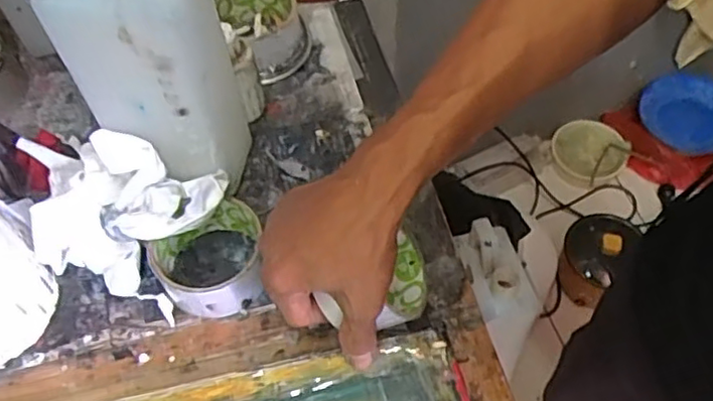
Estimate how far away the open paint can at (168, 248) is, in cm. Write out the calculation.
Opposite edges: (225, 198), (225, 318)
Real size ≈ 9.1 cm
Size in the image = 318 - 198 = 120 px
Focal length ≈ 650 px
Depth = focal length · real size / size in the image = 650 · 9.1 / 120 = 49.3 cm
